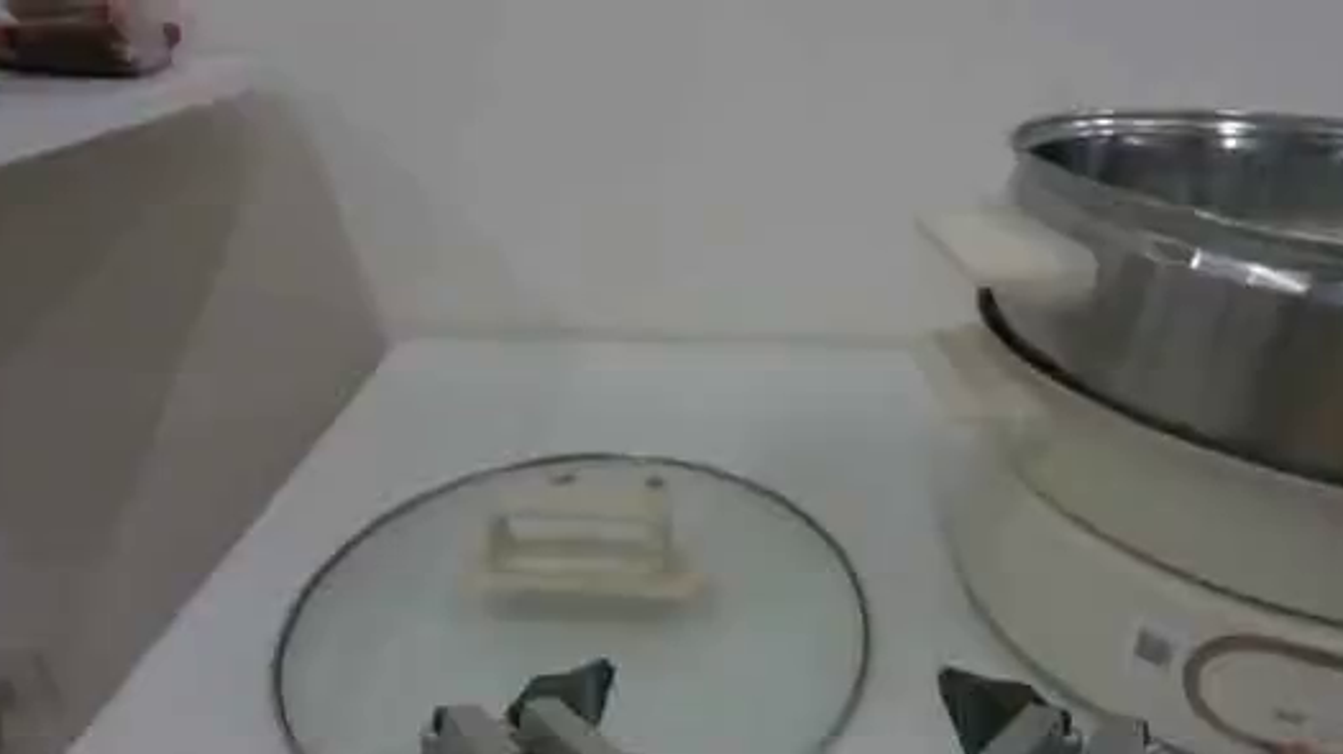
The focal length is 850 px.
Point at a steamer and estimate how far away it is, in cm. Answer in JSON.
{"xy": [1282, 295], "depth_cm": 25.0}
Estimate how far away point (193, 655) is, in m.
0.40
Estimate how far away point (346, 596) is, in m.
0.43
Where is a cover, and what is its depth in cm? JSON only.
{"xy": [574, 640], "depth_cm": 41.4}
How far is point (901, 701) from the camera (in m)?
0.39
